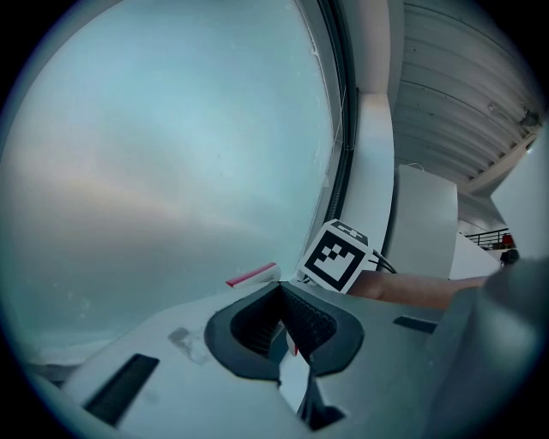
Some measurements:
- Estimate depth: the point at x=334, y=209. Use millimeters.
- 589 mm
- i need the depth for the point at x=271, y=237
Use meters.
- 0.288 m
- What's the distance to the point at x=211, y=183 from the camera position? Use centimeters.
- 13.0 cm
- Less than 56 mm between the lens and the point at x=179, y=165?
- nope
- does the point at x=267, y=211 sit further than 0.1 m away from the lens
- yep
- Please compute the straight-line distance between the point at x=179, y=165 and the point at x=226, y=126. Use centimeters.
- 6.8 cm
